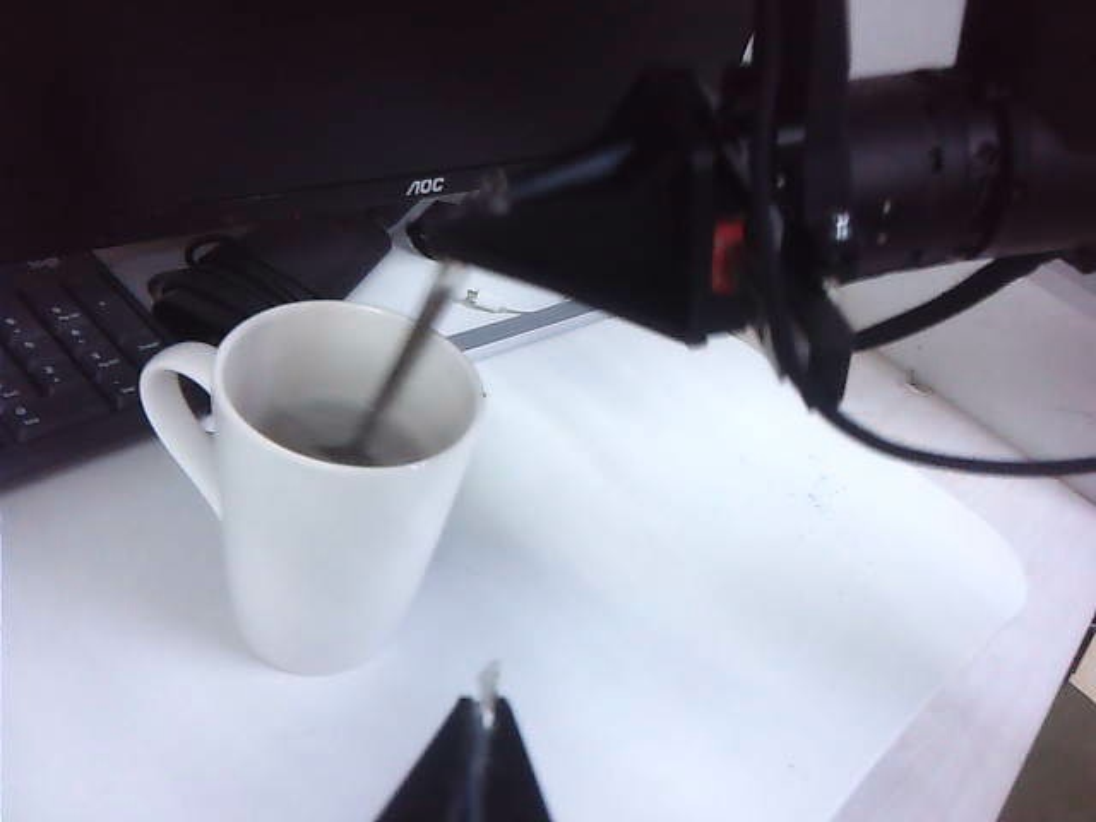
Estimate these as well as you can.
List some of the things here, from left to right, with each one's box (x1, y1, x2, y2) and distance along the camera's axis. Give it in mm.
1. black keyboard: [0, 253, 168, 485], 351 mm
2. white mug: [140, 301, 483, 675], 247 mm

